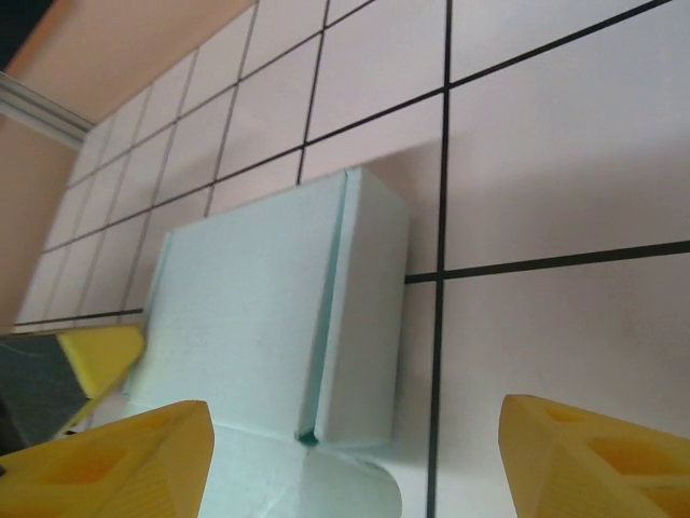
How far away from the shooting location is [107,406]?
0.33 m

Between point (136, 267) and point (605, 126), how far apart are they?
1.189 feet

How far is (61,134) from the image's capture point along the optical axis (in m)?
0.68

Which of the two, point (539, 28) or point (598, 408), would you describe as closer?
point (598, 408)

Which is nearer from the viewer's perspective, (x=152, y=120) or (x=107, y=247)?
(x=107, y=247)

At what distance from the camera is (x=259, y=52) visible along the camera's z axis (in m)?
0.36

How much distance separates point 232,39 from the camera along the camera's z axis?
410 mm

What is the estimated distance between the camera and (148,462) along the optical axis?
0.07 metres

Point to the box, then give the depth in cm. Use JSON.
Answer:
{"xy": [248, 314], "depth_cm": 18.2}

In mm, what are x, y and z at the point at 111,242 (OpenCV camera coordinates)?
(-239, -22, 435)

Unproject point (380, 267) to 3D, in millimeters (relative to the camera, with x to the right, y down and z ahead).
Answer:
(14, 1, 174)

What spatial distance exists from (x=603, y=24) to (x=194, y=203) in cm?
29.0

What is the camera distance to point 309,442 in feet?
0.46

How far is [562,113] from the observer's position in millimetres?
170

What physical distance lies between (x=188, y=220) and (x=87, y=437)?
290mm

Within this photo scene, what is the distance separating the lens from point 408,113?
0.23 metres

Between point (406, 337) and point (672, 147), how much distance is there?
116 millimetres

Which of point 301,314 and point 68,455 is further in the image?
point 301,314
